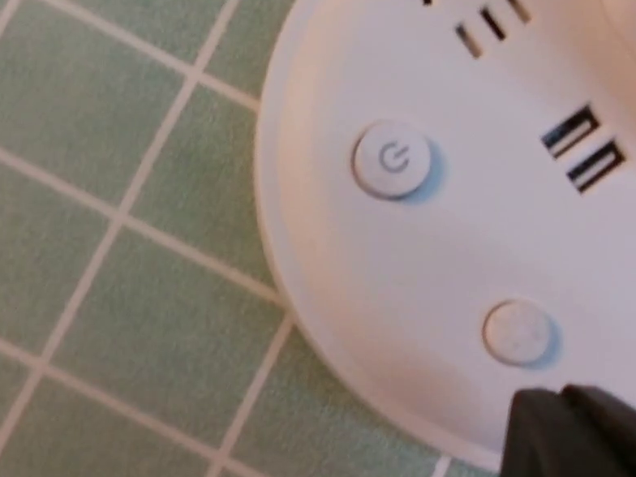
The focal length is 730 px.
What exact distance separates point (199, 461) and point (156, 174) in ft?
0.22

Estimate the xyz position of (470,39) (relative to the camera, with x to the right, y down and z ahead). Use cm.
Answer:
(3.1, -4.0, 15.0)

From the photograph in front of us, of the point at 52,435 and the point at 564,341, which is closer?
the point at 564,341

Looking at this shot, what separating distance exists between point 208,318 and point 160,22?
0.07 metres

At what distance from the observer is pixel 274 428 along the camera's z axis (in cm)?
17.0

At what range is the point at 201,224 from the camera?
0.569ft

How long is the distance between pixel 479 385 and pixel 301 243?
0.04 metres

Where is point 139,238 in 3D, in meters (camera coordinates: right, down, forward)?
(-0.042, 0.000, 0.172)

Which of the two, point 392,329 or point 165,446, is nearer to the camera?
point 392,329

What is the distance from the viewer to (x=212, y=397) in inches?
6.68

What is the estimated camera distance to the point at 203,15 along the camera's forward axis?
0.18m

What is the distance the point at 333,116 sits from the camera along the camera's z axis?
0.15m

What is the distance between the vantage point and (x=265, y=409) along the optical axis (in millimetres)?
170

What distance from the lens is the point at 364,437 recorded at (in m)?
0.17

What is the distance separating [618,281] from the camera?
148mm

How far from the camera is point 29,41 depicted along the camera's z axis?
0.575 ft

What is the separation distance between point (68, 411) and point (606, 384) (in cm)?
11.6

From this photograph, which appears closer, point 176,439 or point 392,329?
point 392,329

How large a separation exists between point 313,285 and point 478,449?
1.81 inches

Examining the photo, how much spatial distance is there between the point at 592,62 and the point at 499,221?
37 mm

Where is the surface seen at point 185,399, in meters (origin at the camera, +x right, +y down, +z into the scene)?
(-0.031, 0.038, 0.169)
